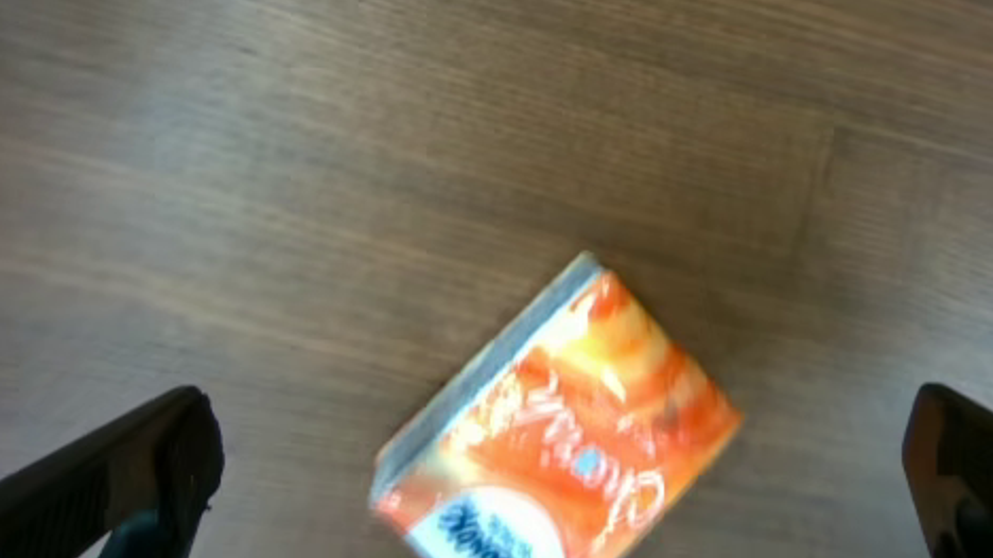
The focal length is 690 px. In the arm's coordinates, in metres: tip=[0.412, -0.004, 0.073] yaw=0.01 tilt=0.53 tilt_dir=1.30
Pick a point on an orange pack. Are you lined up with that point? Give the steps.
Orange pack: at (565, 440)
Spot straight below the gripper: (519, 346)
Offset right in the picture ≈ 0.011 m
Offset up in the picture ≈ -0.020 m
Picture right, in the arm's axes = (cos(yaw), sin(yaw)) = (cos(0.01), sin(0.01)) = (1.000, 0.010)
Picture up, in the arm's axes = (-sin(yaw), cos(yaw)) = (-0.010, 1.000)
Move = offset right * picture right + offset up * picture up = 0.011 * (1.000, 0.010) + (-0.020) * (-0.010, 1.000) = (0.011, -0.020) m
Goal = tip + move = (0.412, -0.004) + (0.011, -0.020) = (0.423, -0.024) m
Length of the move = sqrt(0.011^2 + (-0.020)^2) = 0.023 m
Lined up (within 0.02 m)? 0.023 >= 0.02, so no
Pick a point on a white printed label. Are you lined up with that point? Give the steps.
White printed label: at (489, 527)
Spot straight below the gripper: (519, 346)
Offset right in the picture ≈ -0.006 m
Offset up in the picture ≈ -0.038 m
Picture right, in the arm's axes = (cos(yaw), sin(yaw)) = (cos(0.01), sin(0.01)) = (1.000, 0.010)
Picture up, in the arm's axes = (-sin(yaw), cos(yaw)) = (-0.010, 1.000)
Move = offset right * picture right + offset up * picture up = -0.006 * (1.000, 0.010) + (-0.038) * (-0.010, 1.000) = (-0.006, -0.038) m
Goal = tip + move = (0.412, -0.004) + (-0.006, -0.038) = (0.406, -0.042) m
Length of the move = sqrt((-0.006)^2 + (-0.038)^2) = 0.038 m
Lined up (within 0.02 m)? 0.038 >= 0.02, so no
